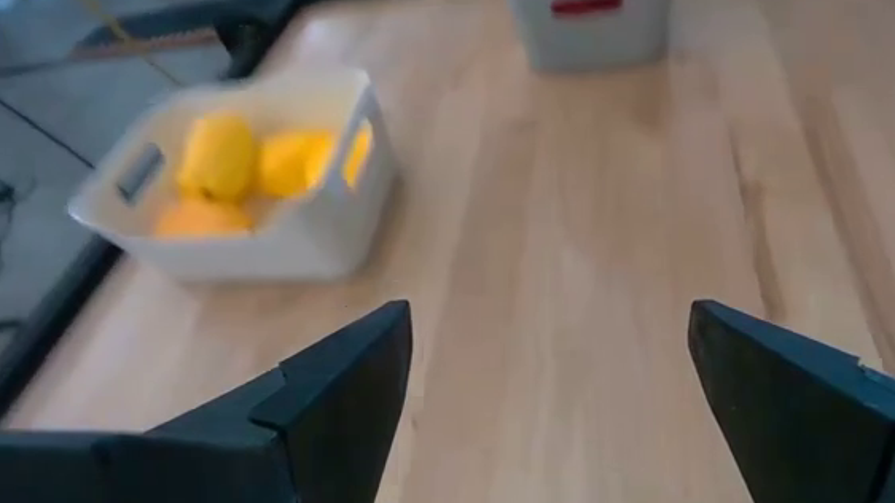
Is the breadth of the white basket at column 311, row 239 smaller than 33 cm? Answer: yes
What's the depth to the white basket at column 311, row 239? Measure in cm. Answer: Approximately 32.5 cm.
